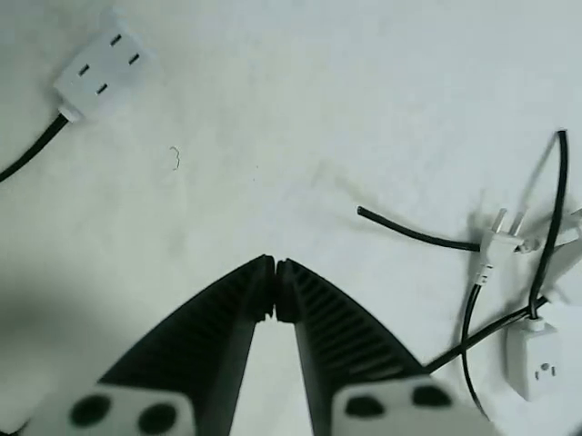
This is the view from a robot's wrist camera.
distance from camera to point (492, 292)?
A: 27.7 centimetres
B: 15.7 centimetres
A

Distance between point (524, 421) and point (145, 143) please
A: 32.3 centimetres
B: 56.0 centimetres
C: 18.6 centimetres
A

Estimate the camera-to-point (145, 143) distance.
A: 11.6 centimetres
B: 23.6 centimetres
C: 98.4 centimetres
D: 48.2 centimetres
B

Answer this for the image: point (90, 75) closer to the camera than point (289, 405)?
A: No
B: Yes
B

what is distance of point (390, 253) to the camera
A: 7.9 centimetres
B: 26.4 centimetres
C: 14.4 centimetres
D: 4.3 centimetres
B

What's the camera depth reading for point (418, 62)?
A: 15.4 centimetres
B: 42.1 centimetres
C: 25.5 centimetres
C

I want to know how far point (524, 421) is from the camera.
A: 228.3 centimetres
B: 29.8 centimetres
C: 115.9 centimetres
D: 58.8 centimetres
B

